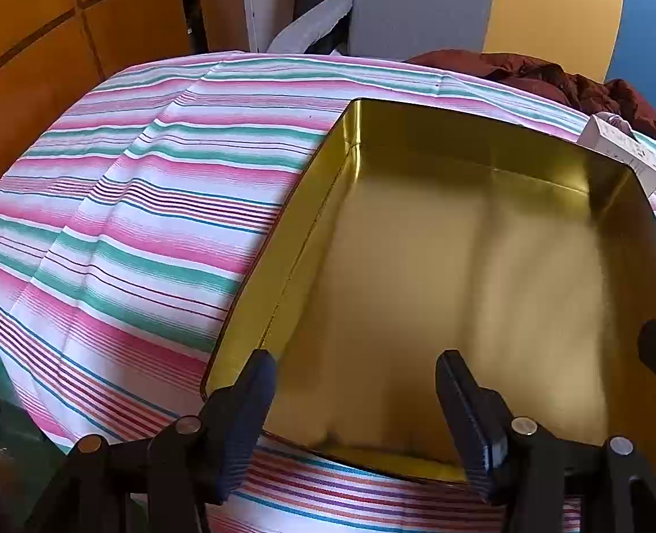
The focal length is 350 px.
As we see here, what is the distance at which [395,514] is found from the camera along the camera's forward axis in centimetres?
14.8

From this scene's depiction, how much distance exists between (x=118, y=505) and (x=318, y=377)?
14.8 cm

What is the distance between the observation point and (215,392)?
92mm

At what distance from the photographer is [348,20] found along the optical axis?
0.827 metres

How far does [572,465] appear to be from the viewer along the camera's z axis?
5.8 centimetres

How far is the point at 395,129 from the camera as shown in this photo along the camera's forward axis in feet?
0.969

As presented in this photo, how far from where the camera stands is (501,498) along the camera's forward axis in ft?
0.194

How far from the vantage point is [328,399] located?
0.623 feet

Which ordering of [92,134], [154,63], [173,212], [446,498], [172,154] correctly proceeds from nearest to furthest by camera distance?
[446,498] → [173,212] → [172,154] → [92,134] → [154,63]

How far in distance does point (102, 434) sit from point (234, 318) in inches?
5.24

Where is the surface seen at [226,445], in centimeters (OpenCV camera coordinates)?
(-2.4, 4.2, 7.3)

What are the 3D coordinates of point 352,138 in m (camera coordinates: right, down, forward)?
(0.020, -0.114, 0.299)

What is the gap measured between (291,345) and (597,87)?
0.949m

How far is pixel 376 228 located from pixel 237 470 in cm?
20.8

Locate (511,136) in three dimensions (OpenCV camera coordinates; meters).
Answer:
(0.157, -0.113, 0.259)

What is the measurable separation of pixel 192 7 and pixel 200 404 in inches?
43.90

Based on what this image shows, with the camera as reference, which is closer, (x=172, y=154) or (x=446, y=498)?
(x=446, y=498)

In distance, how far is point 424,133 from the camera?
0.948 ft

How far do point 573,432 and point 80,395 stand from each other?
32.3 centimetres

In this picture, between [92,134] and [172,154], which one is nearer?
[172,154]

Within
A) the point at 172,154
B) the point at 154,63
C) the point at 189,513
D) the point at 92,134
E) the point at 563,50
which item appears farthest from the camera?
the point at 563,50

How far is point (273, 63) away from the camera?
1.466ft

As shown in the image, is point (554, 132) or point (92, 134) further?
point (92, 134)
